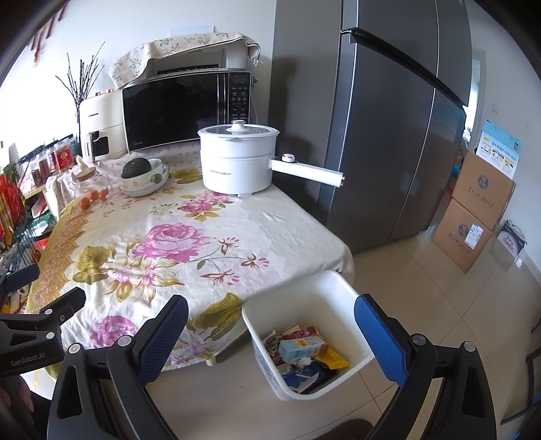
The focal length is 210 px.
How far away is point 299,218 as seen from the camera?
508mm

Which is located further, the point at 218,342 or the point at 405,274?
the point at 405,274

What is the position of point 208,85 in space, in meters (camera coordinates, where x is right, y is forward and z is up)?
(-0.208, 0.527, 0.499)

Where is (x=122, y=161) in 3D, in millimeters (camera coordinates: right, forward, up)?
(-560, 598, 286)

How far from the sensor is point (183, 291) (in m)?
0.311

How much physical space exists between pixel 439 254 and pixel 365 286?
2.061 feet

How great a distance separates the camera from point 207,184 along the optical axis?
0.569m

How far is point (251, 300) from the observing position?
14.40 inches

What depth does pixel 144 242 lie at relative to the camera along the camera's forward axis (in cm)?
40.6

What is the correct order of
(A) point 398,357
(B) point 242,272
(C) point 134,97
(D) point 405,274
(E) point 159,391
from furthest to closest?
(D) point 405,274, (C) point 134,97, (E) point 159,391, (B) point 242,272, (A) point 398,357

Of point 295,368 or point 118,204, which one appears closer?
point 295,368

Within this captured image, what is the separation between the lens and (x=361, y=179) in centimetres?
58.2

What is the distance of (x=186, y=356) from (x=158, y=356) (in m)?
0.356

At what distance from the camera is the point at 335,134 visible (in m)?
0.506

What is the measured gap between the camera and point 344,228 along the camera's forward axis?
69.1 centimetres

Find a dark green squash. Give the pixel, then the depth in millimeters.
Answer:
(137,168), 518 millimeters

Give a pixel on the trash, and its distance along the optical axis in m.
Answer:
[304,352], 0.433 m

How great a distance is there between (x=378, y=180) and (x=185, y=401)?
2.896ft

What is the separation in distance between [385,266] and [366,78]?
2.398 ft
